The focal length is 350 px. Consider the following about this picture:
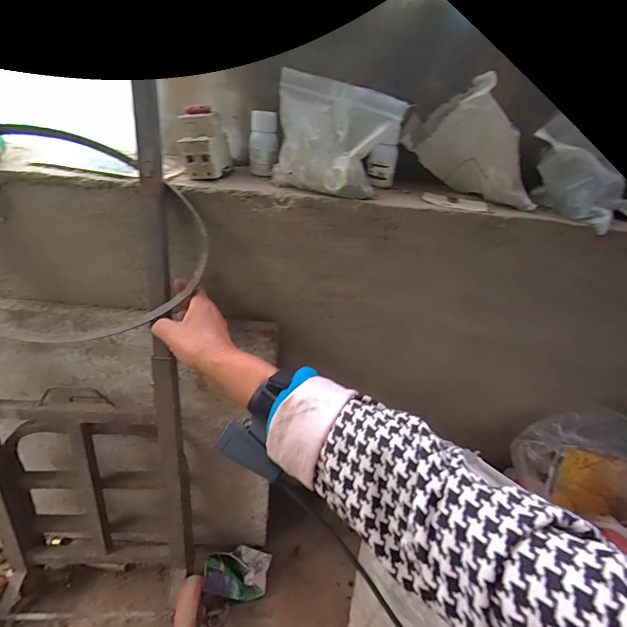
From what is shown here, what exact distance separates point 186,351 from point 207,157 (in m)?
0.222

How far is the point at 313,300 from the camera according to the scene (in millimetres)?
484

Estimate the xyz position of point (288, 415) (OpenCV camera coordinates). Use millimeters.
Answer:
(-21, 85, 290)

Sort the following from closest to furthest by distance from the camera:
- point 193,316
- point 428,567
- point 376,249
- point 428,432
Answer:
point 428,567 < point 428,432 < point 193,316 < point 376,249

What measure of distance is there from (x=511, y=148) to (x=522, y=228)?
0.098 m

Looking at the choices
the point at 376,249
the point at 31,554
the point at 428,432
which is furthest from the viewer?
the point at 31,554

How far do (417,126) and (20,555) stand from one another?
0.873 metres

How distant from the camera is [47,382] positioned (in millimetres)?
500

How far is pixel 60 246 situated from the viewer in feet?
1.411

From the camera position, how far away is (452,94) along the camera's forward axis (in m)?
0.437

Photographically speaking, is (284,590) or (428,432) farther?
(284,590)

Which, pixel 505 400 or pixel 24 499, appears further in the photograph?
pixel 505 400

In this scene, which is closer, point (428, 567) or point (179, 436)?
point (428, 567)

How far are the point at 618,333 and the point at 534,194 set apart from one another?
0.861ft

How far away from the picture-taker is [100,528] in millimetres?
543

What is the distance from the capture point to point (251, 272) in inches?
17.89

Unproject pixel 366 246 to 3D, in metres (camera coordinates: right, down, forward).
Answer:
(0.067, -0.084, 0.435)

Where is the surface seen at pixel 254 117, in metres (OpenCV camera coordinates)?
(-0.074, -0.246, 0.432)

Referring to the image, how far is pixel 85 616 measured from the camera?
57.6 cm

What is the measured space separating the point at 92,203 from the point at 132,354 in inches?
8.12

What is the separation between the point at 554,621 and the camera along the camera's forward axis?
0.160 metres

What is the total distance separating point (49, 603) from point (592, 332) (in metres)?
1.034

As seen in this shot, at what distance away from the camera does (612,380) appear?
2.308ft
